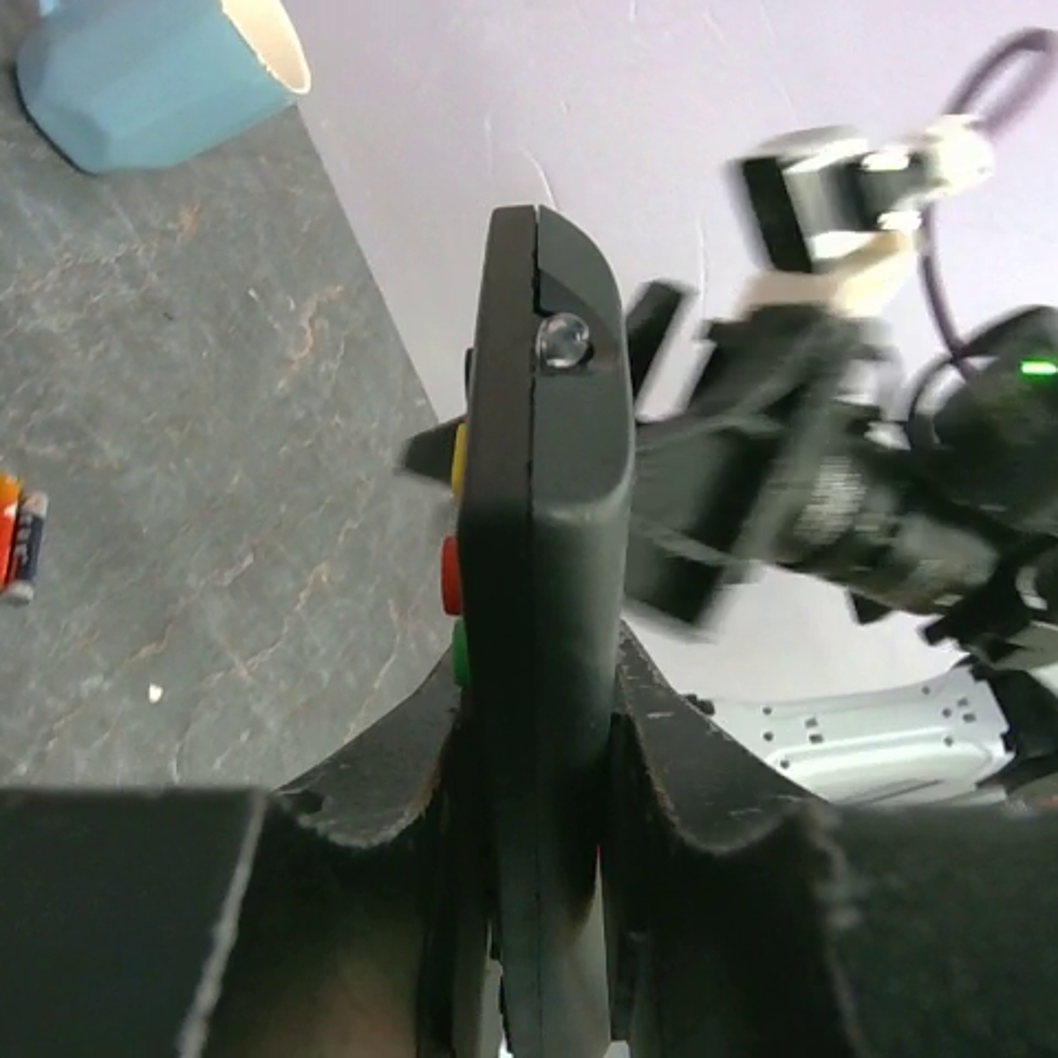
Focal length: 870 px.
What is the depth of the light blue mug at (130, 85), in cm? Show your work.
Real size ≈ 12.5 cm
Endpoints: (18, 85), (309, 85)
Apparent size = 309 − 18 = 291 px
Depth = focal length × real size / apparent size = 870 × 12.5 / 291 = 37.4 cm
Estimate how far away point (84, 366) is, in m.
0.364
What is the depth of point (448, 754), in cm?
8.5
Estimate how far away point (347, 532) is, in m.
0.529
